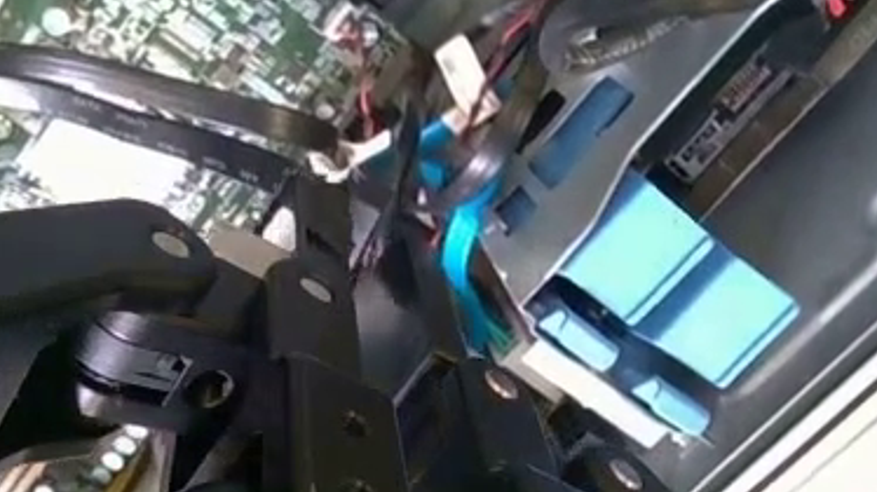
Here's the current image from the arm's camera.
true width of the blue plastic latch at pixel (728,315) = 2.6cm
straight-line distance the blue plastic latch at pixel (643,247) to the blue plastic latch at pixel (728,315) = 2.9cm
